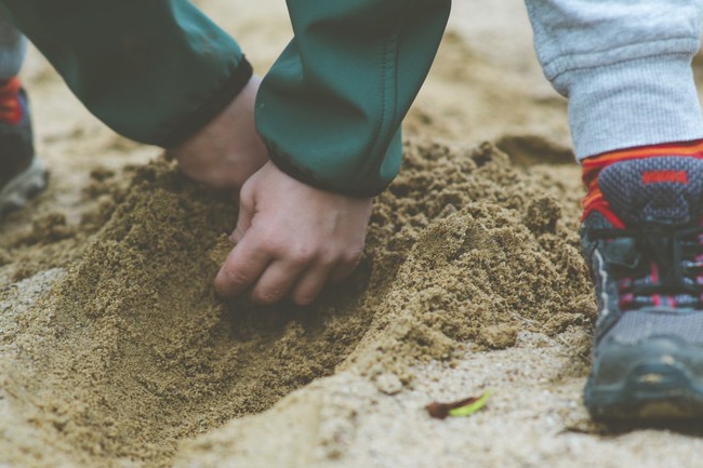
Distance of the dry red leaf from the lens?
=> 0.666 metres
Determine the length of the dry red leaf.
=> 0.029 metres
